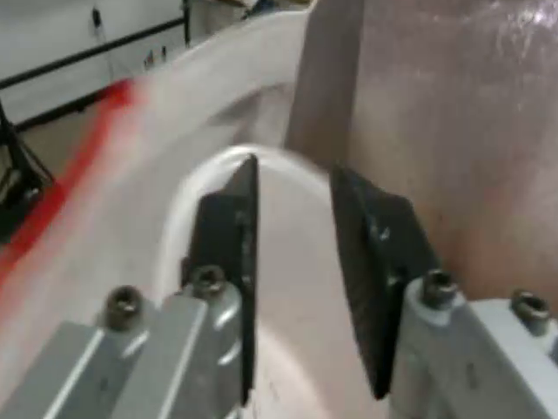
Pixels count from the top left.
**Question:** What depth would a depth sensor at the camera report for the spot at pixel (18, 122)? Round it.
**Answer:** roughly 2.5 meters

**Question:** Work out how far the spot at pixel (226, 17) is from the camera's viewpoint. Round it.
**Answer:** roughly 1.8 meters

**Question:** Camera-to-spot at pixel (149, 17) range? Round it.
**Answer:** roughly 3.0 meters

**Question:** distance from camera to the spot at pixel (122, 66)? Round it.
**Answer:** roughly 2.9 meters

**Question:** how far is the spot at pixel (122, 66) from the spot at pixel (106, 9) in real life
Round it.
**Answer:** roughly 0.3 meters

